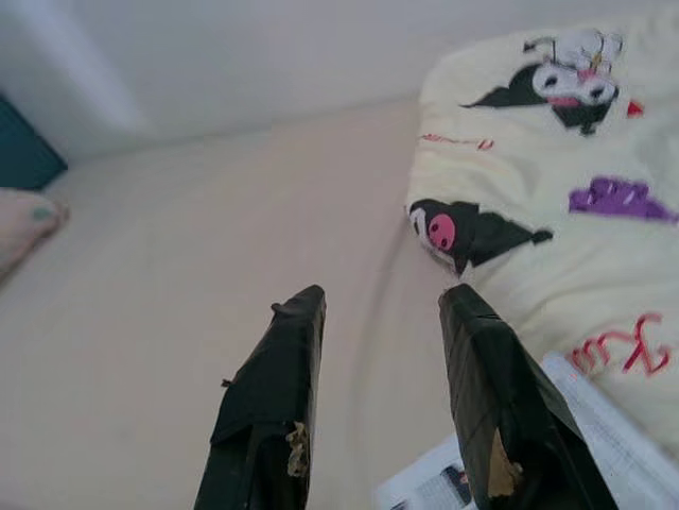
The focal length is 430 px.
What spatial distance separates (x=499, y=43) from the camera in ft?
2.381

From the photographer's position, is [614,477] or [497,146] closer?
[614,477]

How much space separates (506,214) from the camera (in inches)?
16.86

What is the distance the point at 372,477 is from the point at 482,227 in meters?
0.256

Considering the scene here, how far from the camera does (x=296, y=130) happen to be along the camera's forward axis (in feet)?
3.100

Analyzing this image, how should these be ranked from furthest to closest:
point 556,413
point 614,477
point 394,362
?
point 394,362 > point 614,477 > point 556,413

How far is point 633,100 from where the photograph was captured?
1.838ft

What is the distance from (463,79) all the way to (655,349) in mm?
551

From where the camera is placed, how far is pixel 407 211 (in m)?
0.555

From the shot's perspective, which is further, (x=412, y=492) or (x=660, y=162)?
(x=660, y=162)

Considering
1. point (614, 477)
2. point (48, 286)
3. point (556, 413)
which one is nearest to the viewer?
point (556, 413)

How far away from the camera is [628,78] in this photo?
1.958ft

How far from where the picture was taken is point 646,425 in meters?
0.292

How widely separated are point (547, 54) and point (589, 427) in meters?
0.578

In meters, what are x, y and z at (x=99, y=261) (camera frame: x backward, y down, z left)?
(-0.853, 0.026, 0.481)

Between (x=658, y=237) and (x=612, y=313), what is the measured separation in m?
0.082

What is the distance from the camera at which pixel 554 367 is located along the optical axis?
34.6 centimetres

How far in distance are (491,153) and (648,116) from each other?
0.190 metres

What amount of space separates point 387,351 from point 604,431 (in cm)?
21.6

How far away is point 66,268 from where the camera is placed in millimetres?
886

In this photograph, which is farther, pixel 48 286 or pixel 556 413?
pixel 48 286

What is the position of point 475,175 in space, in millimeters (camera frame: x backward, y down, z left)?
(-538, -92, -169)

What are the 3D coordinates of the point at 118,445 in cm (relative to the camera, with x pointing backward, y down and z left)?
(-51.7, 23.8, 26.9)
